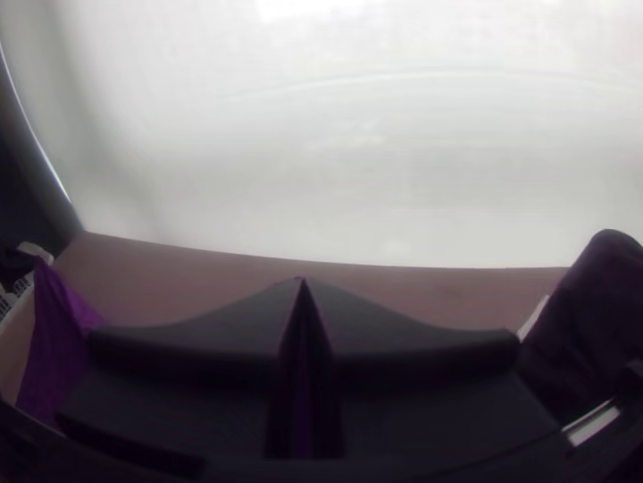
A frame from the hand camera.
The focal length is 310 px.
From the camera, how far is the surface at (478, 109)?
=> 0.343 m.
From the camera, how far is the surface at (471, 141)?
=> 0.376 m.
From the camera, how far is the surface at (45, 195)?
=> 0.928 m.
